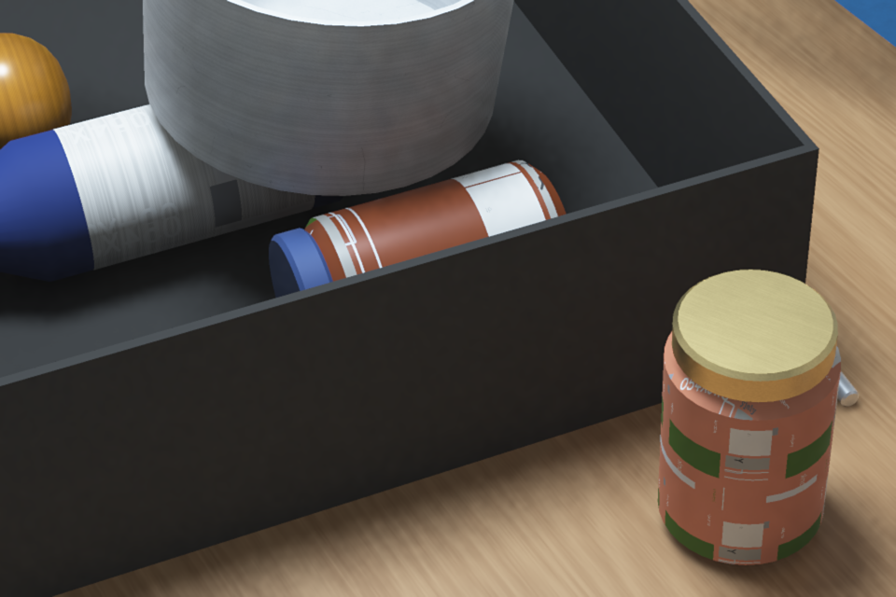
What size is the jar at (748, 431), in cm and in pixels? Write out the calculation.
True size ≈ 12.0 cm
Endpoints: (742, 564), (756, 270)
Apparent size = √((756 − 742)² + (564 − 270)²) = 294 px
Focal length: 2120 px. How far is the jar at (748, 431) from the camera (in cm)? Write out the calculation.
Depth = focal length × true size / apparent size = 2120 × 12.0 / 294 = 86.5 cm
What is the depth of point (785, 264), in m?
0.91
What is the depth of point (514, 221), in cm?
92.8
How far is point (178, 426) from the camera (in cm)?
83.3
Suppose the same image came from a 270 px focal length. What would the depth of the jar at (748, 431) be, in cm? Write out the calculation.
Depth = focal length × true size / apparent size = 270 × 12.0 / 294 = 11.0 cm
